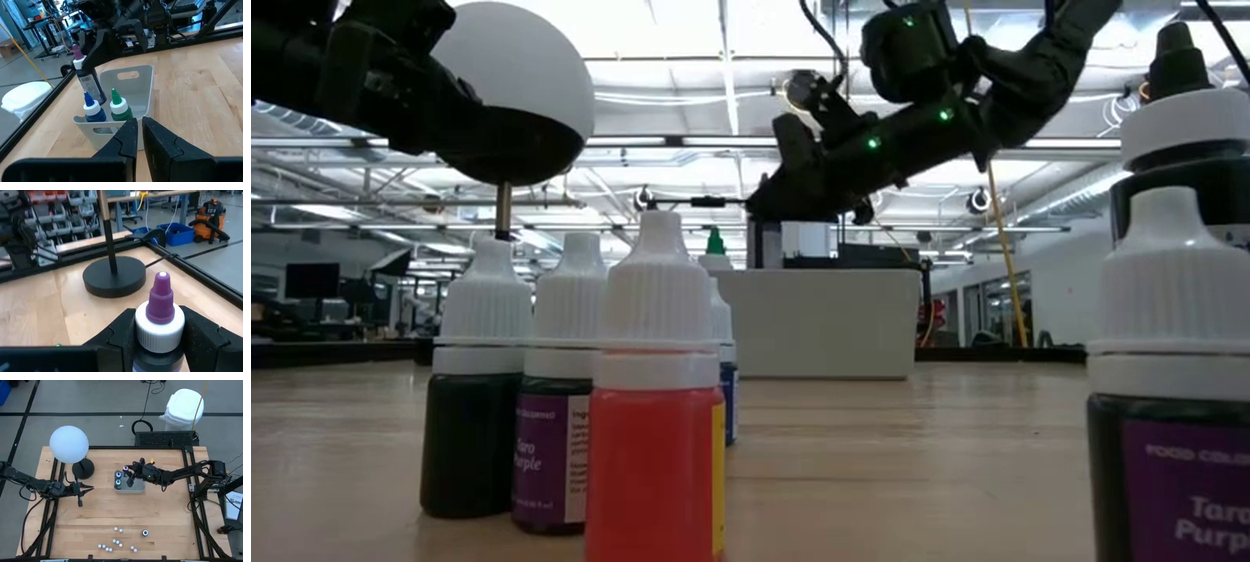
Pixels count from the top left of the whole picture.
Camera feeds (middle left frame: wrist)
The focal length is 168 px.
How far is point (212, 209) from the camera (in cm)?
243.9
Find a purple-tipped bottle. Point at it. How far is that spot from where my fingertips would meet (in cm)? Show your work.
Where the fingertips would meet: pixel (157, 312), depth ~ 10.9 cm
Purple-tipped bottle: pixel (159, 311), depth ~ 7.8 cm
Forward = object depth - fingertip depth = 7.8 - 10.9 = -3.1 cm
Right of the fingertips ~ -0.2 cm
Down from the fingertips ~ -0.5 cm
Straight-line distance = sqrt(forward**2 + right**2 + down**2) = sqrt((-3.1)**2 + (-0.2)**2 + (-0.5)**2) = 3.1 cm
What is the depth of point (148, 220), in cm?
344.3
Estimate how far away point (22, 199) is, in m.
0.24
